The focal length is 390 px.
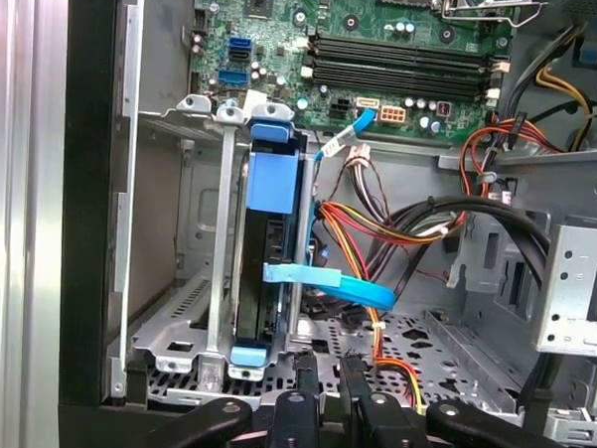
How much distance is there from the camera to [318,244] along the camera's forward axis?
1.095 ft

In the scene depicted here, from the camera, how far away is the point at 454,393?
0.219m

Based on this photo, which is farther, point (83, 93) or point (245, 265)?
point (245, 265)

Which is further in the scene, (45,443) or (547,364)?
(547,364)

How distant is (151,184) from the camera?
26.2 centimetres

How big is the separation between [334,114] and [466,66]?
0.358ft

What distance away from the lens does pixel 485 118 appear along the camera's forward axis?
1.035 feet

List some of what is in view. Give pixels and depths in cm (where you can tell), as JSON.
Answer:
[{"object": "flat blue data cable", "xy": [328, 282]}, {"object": "disk", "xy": [263, 285], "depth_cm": 19.0}, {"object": "metal drive cage", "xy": [180, 334], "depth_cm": 21.5}]

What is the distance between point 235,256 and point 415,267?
20.1 cm

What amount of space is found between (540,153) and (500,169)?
0.029m

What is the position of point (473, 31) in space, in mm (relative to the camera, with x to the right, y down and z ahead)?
(138, -152, 308)

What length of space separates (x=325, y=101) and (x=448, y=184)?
0.126 metres

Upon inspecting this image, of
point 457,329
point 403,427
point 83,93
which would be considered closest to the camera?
point 403,427

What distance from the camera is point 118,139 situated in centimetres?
16.7

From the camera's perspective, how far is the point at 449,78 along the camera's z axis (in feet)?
1.009

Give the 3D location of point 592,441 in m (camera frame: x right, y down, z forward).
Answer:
(0.141, 0.105, 0.186)

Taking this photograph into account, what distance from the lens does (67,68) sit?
15.8 cm

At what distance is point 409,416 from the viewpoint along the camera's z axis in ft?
0.345
